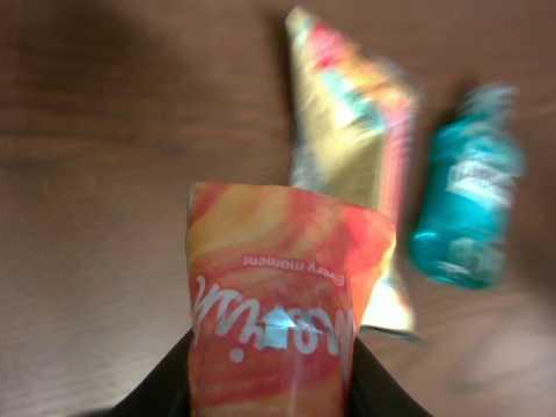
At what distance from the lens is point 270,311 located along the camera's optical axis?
0.224ft

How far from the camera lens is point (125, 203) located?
8.98 inches

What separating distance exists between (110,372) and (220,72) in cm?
20.6

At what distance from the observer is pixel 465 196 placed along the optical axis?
306 mm

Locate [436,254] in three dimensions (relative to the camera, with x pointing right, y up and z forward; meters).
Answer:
(0.129, -0.037, 0.311)

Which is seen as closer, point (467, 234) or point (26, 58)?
point (26, 58)

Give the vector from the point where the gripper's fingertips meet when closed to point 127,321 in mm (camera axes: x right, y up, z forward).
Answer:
(-87, -35, 129)

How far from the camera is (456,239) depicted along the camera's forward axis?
1.002ft

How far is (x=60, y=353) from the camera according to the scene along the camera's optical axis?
0.681ft

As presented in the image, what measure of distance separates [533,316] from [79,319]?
1.382 ft

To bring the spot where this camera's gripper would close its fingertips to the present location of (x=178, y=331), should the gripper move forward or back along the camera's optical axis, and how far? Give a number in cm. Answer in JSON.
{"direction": "forward", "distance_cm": 14.2}

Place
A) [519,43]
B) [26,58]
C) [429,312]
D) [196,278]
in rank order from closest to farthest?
[196,278] < [26,58] < [429,312] < [519,43]

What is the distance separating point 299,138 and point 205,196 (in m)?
0.213

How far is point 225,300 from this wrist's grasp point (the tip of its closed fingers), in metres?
0.031

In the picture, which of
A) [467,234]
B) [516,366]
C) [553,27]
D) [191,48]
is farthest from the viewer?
[553,27]

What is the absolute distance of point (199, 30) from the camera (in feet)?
0.841

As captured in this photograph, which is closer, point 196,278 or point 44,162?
point 196,278

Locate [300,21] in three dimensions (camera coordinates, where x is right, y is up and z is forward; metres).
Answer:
(0.014, 0.118, 0.238)

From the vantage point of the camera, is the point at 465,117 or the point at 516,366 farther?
the point at 516,366

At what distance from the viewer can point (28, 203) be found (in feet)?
0.674

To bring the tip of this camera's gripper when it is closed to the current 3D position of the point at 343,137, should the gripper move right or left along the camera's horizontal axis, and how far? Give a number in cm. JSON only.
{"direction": "right", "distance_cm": 4.5}

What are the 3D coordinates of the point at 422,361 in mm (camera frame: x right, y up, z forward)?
(123, -131, 325)

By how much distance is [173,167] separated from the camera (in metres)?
0.243

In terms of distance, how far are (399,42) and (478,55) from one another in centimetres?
10.6

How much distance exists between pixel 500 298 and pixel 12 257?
1.338ft

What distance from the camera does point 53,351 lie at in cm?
20.6

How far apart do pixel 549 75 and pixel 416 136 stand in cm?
22.5
